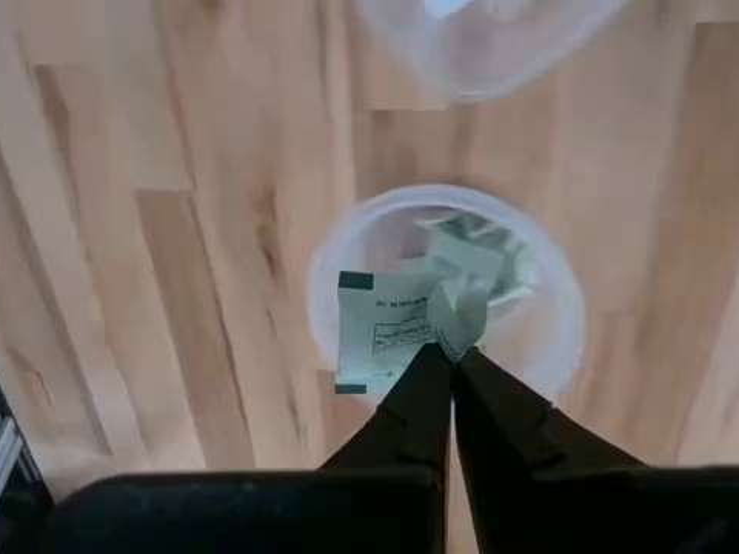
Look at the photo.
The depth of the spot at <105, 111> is 26.2 cm.
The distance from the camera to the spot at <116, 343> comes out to 33.8 cm.
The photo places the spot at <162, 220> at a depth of 28.0 cm.
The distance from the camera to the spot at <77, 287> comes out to 32.7 cm.
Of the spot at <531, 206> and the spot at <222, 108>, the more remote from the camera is the spot at <222, 108>.
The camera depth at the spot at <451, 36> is 19.1 cm.
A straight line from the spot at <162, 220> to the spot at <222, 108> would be 7.7 cm long.
